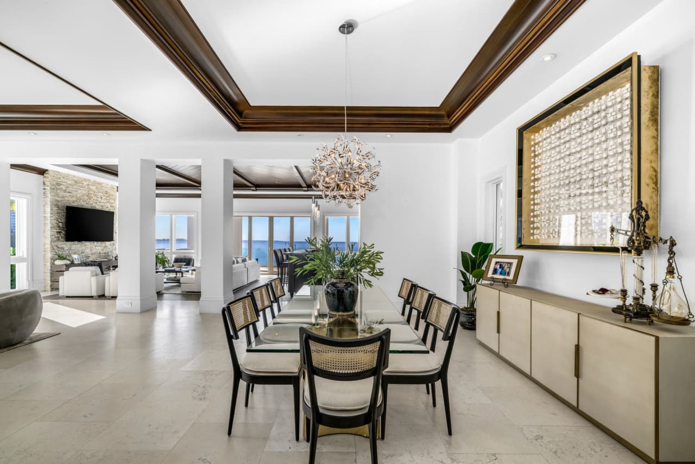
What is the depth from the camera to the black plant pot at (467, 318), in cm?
457.0
